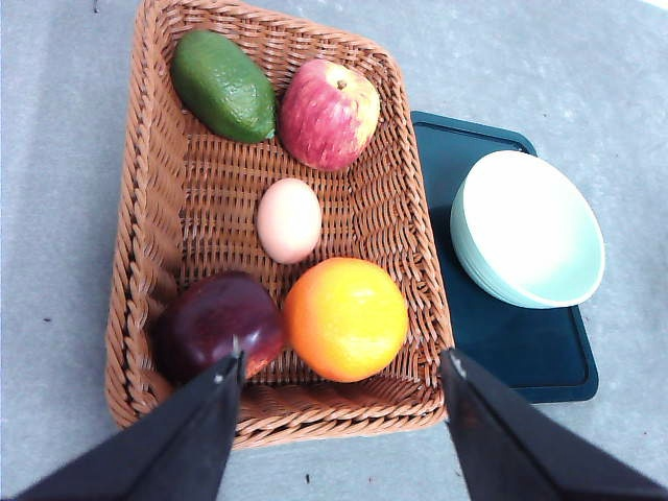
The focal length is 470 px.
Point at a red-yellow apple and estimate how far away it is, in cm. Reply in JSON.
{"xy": [330, 109], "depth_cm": 31.9}
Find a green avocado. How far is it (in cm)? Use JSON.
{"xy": [221, 86], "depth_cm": 31.5}
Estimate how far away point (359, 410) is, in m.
0.259
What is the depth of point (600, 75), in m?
0.638
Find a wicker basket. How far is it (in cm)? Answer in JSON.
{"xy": [193, 185], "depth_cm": 33.1}
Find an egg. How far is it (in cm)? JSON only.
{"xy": [288, 211], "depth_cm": 31.0}
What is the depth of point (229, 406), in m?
0.110
